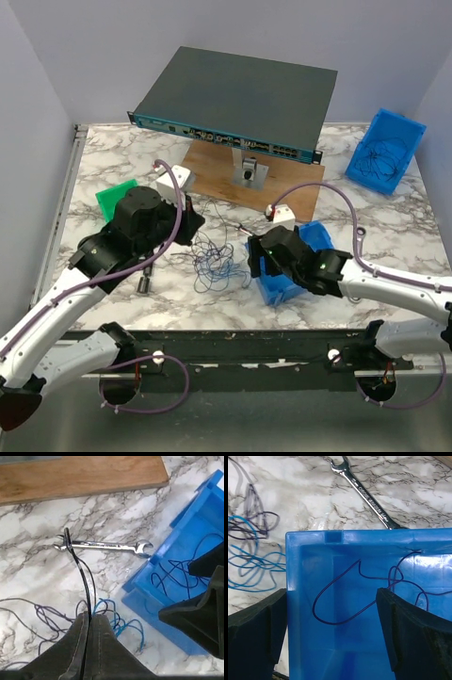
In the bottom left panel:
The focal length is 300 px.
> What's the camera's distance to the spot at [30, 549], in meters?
approximately 0.417 meters
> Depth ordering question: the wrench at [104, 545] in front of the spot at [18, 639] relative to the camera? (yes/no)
no
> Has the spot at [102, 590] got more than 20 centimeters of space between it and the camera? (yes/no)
yes
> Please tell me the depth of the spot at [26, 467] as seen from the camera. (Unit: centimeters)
approximately 44.2 centimeters
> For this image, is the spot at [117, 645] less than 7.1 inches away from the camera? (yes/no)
yes
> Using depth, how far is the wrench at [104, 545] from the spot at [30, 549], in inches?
approximately 4.2 inches
